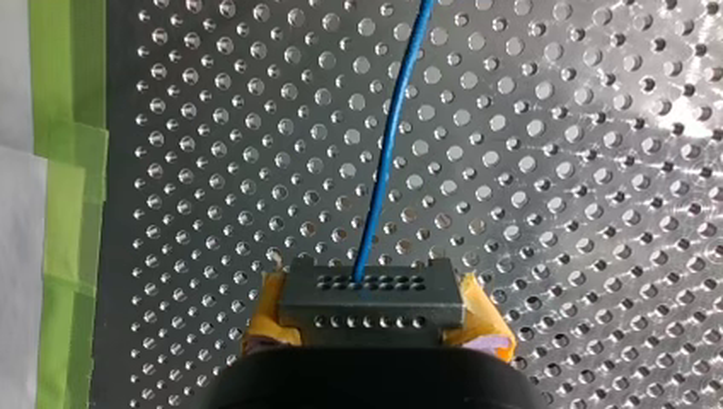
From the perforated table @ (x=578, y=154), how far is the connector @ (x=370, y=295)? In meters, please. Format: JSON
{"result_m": 0.208}
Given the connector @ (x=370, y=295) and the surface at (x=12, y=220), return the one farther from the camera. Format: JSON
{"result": "surface at (x=12, y=220)"}
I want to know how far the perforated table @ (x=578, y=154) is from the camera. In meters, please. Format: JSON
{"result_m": 0.281}
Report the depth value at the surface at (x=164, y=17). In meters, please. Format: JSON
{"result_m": 0.297}
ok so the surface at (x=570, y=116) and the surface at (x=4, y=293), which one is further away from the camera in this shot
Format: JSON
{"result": "surface at (x=4, y=293)"}
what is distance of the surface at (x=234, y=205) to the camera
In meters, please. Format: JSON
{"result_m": 0.319}
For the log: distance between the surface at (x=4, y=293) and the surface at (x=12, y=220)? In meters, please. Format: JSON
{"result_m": 0.057}
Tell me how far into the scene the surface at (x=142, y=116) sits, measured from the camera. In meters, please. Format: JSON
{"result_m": 0.316}
